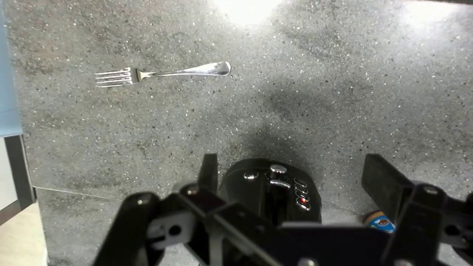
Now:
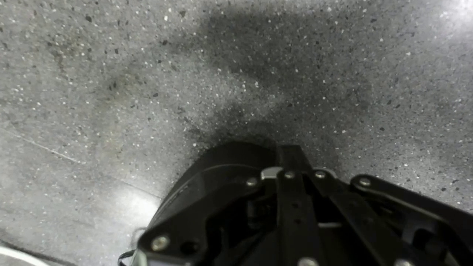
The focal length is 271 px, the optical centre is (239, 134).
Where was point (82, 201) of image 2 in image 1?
hidden
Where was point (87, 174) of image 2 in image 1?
hidden
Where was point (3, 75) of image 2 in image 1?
[114, 167]
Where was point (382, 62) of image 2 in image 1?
[284, 96]
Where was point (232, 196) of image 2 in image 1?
on the gripper
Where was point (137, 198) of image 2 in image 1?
hidden
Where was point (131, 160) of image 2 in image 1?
hidden
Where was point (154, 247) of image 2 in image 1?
on the gripper
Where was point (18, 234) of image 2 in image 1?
out of view
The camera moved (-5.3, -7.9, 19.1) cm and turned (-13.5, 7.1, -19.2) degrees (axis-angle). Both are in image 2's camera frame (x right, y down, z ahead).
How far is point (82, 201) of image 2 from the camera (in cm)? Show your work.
Match in image 1: hidden, so can't triangulate
Depth by eye ≈ 31.6 cm
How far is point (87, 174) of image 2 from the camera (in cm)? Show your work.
Match in image 1: hidden, so can't triangulate
Depth by eye ≈ 28.9 cm
